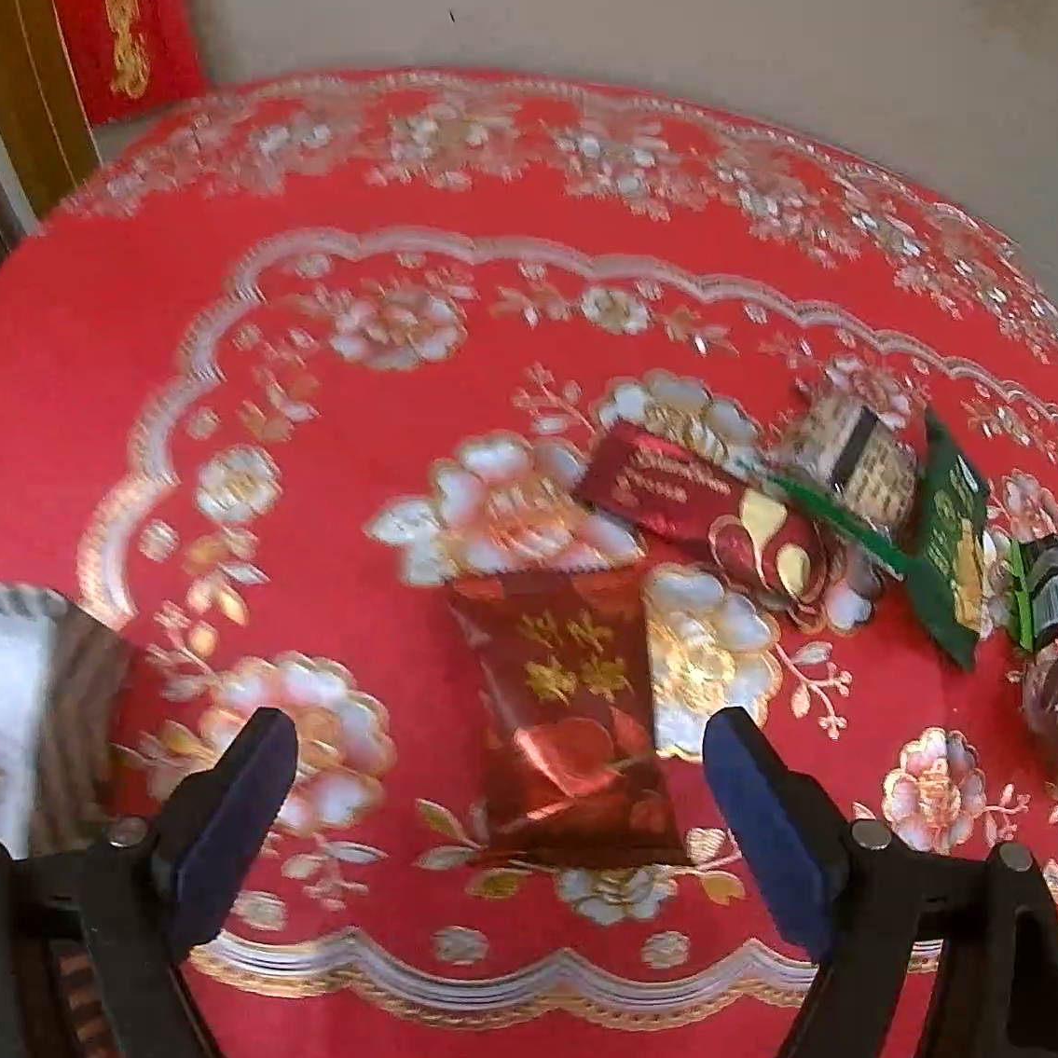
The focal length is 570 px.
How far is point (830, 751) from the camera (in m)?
0.139
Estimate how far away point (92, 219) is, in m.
0.242
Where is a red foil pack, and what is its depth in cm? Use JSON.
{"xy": [641, 475], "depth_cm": 16.7}
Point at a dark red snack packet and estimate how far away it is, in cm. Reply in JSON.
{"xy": [574, 778], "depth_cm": 12.6}
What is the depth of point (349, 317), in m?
0.197
